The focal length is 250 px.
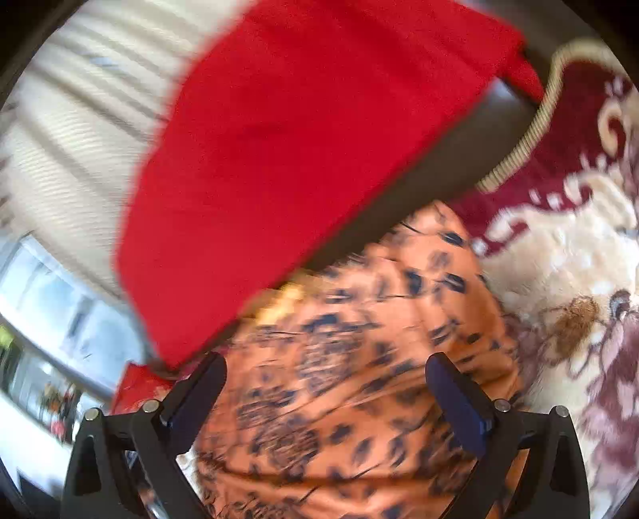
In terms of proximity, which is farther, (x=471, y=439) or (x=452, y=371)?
(x=452, y=371)

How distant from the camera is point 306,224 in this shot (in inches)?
13.31

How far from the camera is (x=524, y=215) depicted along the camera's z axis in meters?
0.147

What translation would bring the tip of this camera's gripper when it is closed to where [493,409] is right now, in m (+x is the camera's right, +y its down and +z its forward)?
(0.055, 0.006, -0.070)

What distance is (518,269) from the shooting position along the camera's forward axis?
0.437 ft

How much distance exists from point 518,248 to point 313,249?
26.0 cm

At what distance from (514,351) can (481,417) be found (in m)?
0.077

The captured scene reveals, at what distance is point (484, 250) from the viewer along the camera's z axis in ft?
0.538

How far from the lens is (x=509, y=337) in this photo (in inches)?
4.47

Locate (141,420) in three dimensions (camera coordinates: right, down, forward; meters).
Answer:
(-0.057, 0.044, 0.052)

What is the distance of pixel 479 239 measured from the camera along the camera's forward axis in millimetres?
173

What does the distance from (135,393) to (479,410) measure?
2.834ft

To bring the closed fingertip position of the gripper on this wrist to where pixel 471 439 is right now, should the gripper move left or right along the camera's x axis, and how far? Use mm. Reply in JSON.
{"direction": "right", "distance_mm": 48}

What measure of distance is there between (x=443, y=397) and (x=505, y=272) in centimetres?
10.8

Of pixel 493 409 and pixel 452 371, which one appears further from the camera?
pixel 452 371

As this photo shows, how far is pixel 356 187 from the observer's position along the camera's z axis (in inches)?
11.51

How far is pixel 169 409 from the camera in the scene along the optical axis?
0.203ft

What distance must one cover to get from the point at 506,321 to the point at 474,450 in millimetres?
100

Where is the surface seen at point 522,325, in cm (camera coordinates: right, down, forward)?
(12.1, 2.8, 11.3)

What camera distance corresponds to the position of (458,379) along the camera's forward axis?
0.266 feet

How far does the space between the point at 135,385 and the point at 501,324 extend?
884mm

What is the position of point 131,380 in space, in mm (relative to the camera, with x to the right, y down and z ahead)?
(-611, 321, 558)

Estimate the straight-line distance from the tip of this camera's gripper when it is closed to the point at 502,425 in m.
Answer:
0.095
